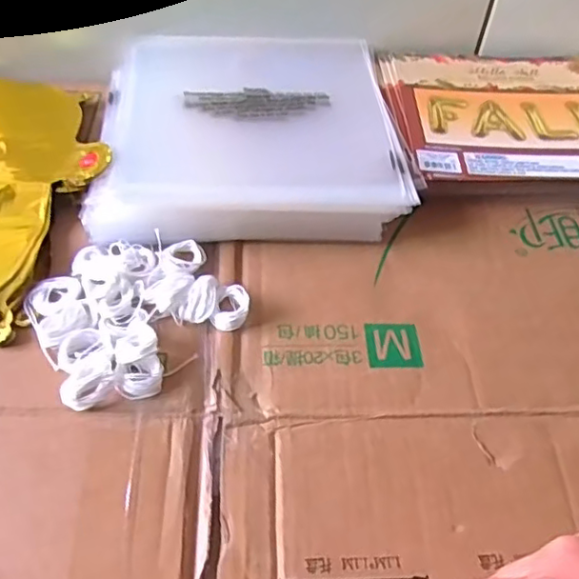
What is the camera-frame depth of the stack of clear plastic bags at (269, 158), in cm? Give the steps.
Opposite edges: (84, 201), (419, 201)
Real span across the line of sight ≈ 26.6 cm
Span in the image = 419 - 84 = 335 px
Focal length ≈ 610 px
Depth = focal length · real span / span in the image = 610 · 26.6 / 335 = 48.4 cm
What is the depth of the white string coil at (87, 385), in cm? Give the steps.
Opposite edges: (59, 389), (113, 389)
Real span across the line of sight ≈ 3.1 cm
Span in the image = 113 - 59 = 54 px
Depth = focal length · real span / span in the image = 610 · 3.1 / 54 = 35.0 cm
